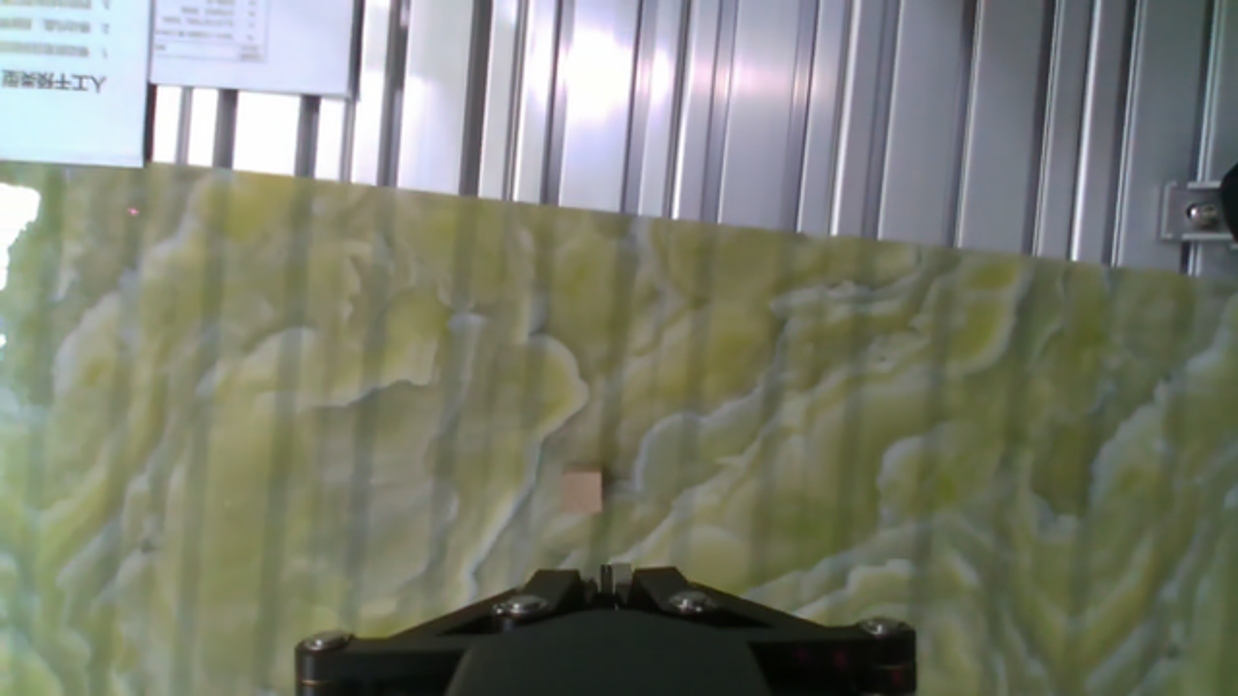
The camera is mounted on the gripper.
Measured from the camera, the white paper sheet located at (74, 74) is 43 centimetres away.
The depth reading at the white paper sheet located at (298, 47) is 43 centimetres.
